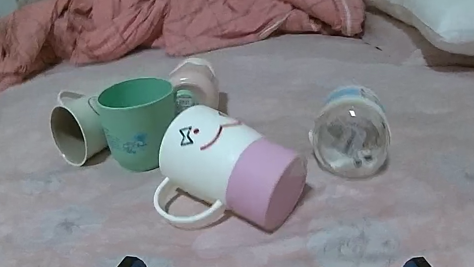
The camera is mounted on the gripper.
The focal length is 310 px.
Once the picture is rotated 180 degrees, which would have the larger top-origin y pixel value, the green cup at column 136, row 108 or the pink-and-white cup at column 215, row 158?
the green cup
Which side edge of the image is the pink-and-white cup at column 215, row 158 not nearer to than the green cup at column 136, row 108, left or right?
left
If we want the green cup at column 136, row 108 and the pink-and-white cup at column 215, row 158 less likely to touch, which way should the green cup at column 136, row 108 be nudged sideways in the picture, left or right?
left
